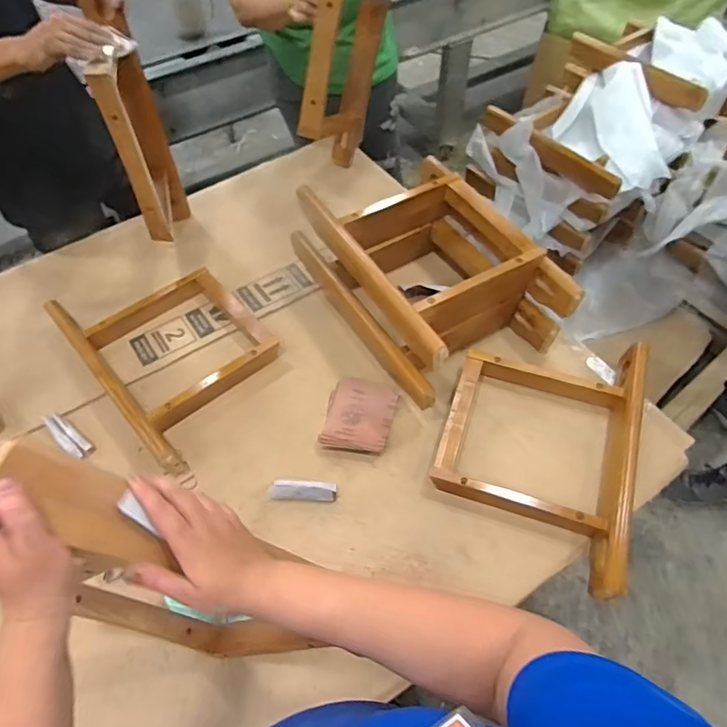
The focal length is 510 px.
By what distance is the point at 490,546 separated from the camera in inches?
31.52

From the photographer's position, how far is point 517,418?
0.95 metres

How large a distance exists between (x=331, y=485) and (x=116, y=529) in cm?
49.1

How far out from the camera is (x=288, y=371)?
1.03 m

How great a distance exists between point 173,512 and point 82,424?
66.1 centimetres

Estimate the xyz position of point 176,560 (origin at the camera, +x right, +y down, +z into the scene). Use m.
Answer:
(-0.160, 0.170, 0.412)

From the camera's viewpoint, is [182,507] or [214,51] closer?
[182,507]

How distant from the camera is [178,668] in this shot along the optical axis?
71.0 centimetres

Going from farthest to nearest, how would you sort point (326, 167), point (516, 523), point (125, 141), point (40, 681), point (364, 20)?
point (326, 167) > point (364, 20) > point (125, 141) > point (516, 523) > point (40, 681)

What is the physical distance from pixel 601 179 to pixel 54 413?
1482 mm

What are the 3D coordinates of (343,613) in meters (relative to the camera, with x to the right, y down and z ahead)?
(-0.017, 0.208, 0.394)

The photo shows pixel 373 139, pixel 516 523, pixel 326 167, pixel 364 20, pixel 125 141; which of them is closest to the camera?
pixel 516 523

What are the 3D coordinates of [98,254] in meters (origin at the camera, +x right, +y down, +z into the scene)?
(-0.650, -0.255, 1.284)

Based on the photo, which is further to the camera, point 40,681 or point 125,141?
point 125,141

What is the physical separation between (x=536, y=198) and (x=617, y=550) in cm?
112.3

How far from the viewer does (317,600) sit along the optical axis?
0.40 metres

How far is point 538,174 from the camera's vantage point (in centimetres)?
153.6

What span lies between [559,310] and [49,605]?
0.91 meters

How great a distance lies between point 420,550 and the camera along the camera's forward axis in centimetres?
81.8

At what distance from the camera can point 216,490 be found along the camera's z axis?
90.8cm

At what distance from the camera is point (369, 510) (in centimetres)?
85.4

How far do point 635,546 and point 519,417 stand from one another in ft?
2.60

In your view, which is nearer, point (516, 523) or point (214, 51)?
point (516, 523)
